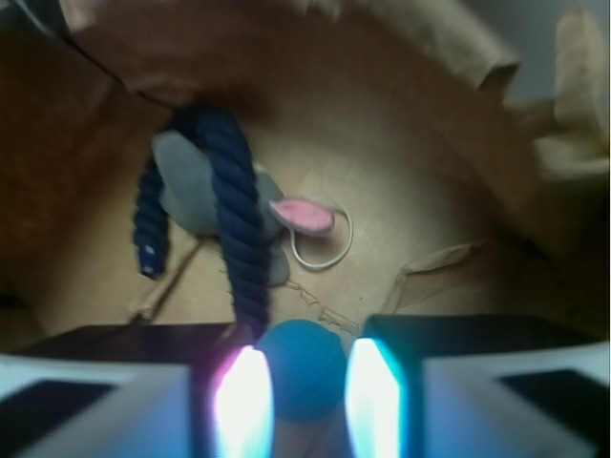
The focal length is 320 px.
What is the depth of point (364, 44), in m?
0.110
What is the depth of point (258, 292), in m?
0.143
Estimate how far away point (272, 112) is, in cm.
17.2
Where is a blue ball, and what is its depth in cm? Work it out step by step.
Position in the image: (304, 353)
Edge pixels: (293, 320), (319, 417)
Apparent size = √((319 − 293)² + (417 − 320)²) = 100 px
Real size ≈ 3.8 cm
Depth = focal length × real size ÷ apparent size = 320 × 3.8 ÷ 100 = 12.2 cm
